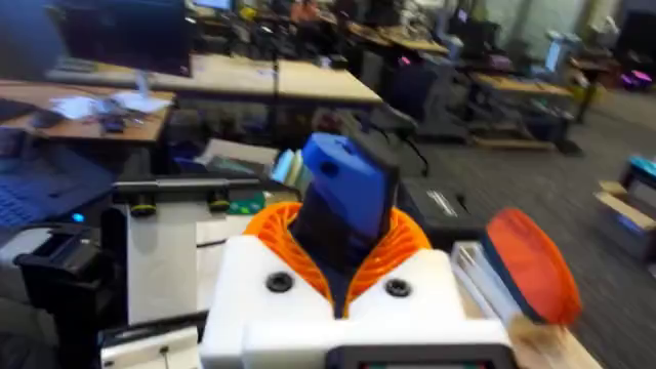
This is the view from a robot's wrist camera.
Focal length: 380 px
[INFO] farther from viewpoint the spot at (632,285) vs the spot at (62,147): the spot at (632,285)
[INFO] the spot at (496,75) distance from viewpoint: 4.16m
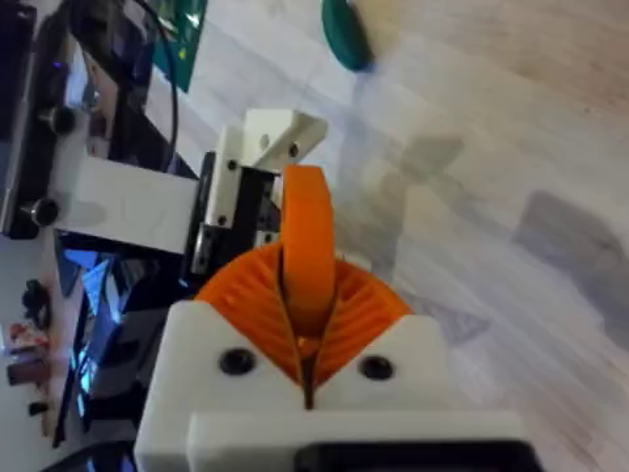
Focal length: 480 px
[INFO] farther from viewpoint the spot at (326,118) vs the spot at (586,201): the spot at (326,118)
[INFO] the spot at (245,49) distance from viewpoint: 0.65m
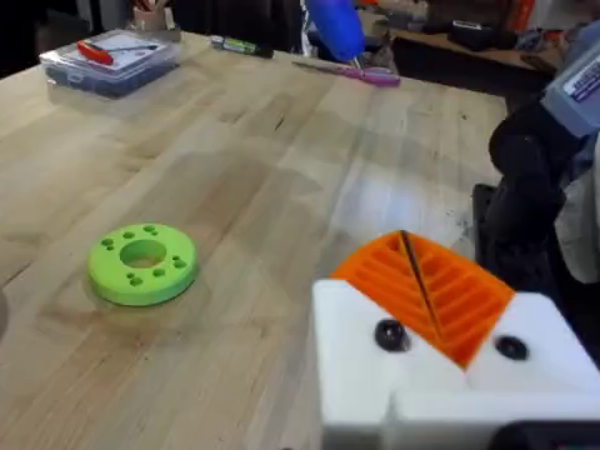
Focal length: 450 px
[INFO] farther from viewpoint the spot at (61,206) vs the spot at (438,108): the spot at (438,108)
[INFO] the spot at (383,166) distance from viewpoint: 0.60m
